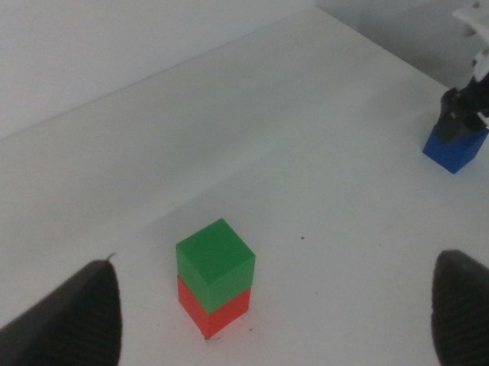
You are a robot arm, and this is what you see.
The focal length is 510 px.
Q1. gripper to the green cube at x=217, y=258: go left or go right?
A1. left

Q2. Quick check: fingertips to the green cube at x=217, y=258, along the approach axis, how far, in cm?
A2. about 27.3 cm

